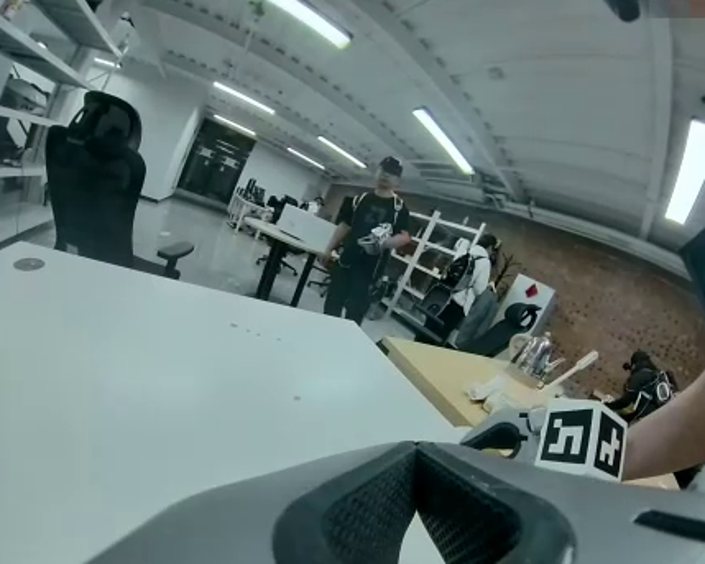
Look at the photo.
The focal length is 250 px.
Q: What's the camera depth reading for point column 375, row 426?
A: 0.30 m.
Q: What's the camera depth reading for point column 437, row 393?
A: 0.48 m.
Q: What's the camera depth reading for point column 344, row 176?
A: 5.64 m.
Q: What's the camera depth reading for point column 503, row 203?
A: 3.44 m.
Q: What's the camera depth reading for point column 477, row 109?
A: 2.32 m.
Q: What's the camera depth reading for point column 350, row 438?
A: 0.26 m.
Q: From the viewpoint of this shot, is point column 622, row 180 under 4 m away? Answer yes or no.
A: Yes.
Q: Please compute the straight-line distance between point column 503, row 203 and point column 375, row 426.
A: 4.17 m.
